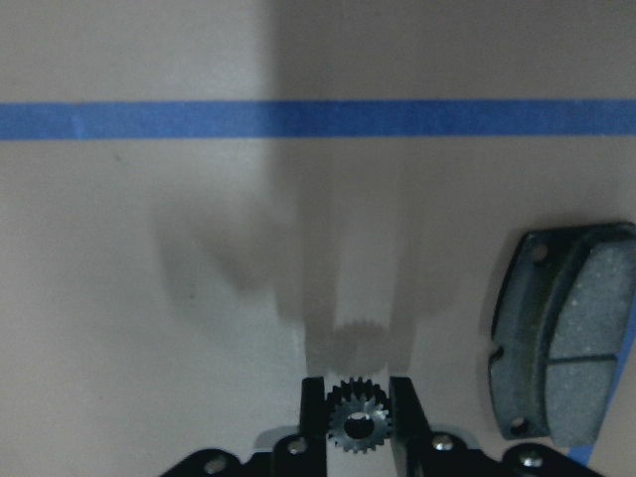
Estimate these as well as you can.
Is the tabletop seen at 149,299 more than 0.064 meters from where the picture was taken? yes
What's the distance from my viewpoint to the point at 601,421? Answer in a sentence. The camera depth at the point at 601,421 is 0.166 meters.
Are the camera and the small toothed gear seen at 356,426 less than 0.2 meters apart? yes
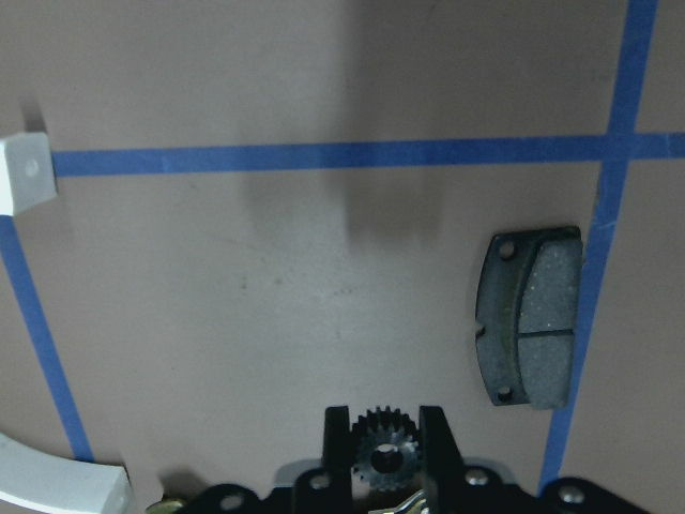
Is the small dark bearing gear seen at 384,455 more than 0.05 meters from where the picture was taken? yes
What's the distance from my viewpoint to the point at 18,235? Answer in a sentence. The camera depth at the point at 18,235 is 0.205 meters.
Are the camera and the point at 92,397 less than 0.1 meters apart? no
